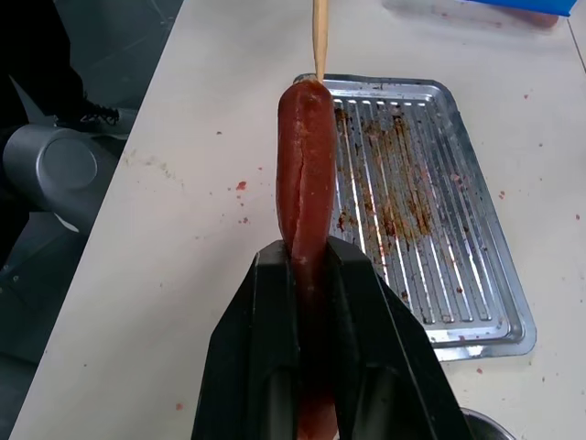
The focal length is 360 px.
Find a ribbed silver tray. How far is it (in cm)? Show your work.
Location: (414, 203)
Edges: (363, 77), (460, 359)
Span in pixels = √((460 - 363)² + (359 - 77)²) = 298 px
Real span ≈ 21.9 cm
Distance = focal length · real span / span in pixels = 360 · 21.9 / 298 = 26.5 cm
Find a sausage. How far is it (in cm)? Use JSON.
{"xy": [306, 160], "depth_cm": 8.8}
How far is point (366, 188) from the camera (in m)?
0.259
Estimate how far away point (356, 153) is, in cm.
27.1
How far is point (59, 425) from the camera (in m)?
0.180
